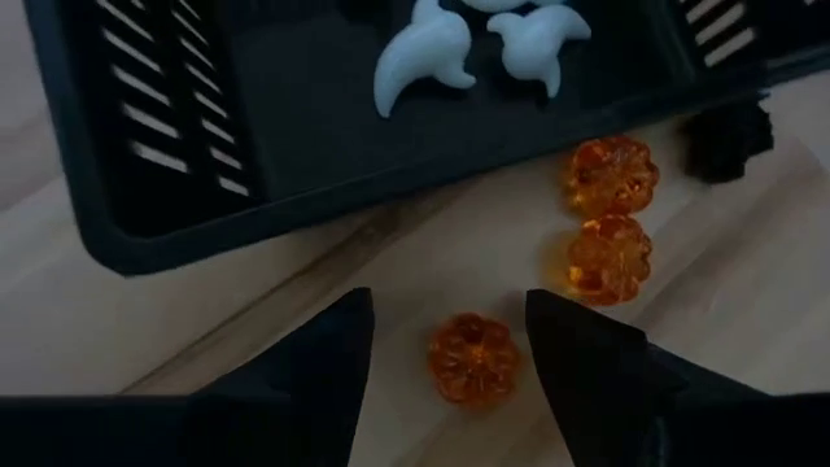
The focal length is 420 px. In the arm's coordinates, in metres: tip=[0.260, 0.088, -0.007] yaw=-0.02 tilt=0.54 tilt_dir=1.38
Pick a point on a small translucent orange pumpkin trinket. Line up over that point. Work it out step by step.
Small translucent orange pumpkin trinket: at (474, 352)
Spot straight below the gripper: (456, 311)
Offset right in the image ≈ 0.004 m
Offset up in the image ≈ -0.010 m
Image right, in the arm's axes = (cos(yaw), sin(yaw)) = (cos(-0.02), sin(-0.02)) = (1.000, -0.020)
Image up, in the arm's axes = (-sin(yaw), cos(yaw)) = (0.020, 1.000)
Move = offset right × image right + offset up × image up = 0.004 × (1.000, -0.020) + (-0.010) × (0.020, 1.000) = (0.004, -0.010) m
New position = tip + move = (0.260, 0.088) + (0.004, -0.010) = (0.264, 0.078) m
Length of the move = √(0.004² + (-0.010)²) = 0.011 m
Lined up already (within 0.02 m)? 0.011 < 0.02, so yes
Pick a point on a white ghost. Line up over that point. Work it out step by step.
White ghost: at (424, 52)
Spot straight below the gripper: (456, 311)
Offset right in the image ≈ -0.010 m
Offset up in the image ≈ 0.063 m
Image right, in the arm's axes = (cos(yaw), sin(yaw)) = (cos(-0.02), sin(-0.02)) = (1.000, -0.020)
Image up, in the arm's axes = (-sin(yaw), cos(yaw)) = (0.020, 1.000)
Move = offset right × image right + offset up × image up = -0.010 × (1.000, -0.020) + 0.063 × (0.020, 1.000) = (-0.009, 0.063) m
New position = tip + move = (0.260, 0.088) + (-0.009, 0.063) = (0.251, 0.151) m
Length of the move = √((-0.009)² + 0.063²) = 0.064 m
Lined up already (within 0.02 m)? 0.064 ≥ 0.02, so no
